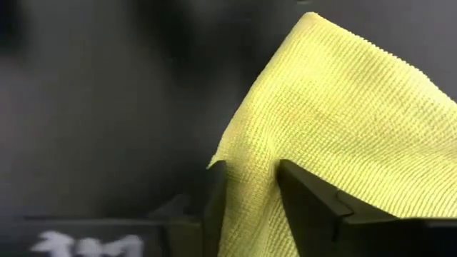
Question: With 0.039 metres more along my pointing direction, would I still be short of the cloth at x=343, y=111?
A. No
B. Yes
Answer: A

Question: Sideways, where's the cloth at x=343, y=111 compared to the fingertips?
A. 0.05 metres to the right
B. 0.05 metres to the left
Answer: A

